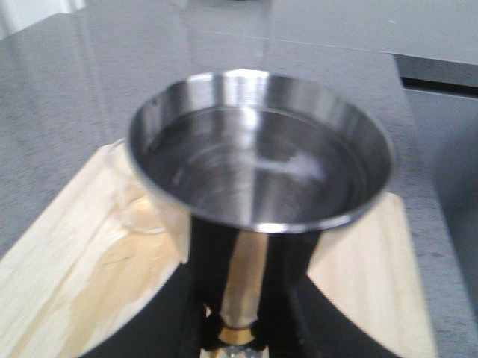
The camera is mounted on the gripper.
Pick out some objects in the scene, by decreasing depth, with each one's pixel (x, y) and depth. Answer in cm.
1. clear drinking glass: [136, 212], 29.2 cm
2. wooden cutting board: [76, 276], 24.4 cm

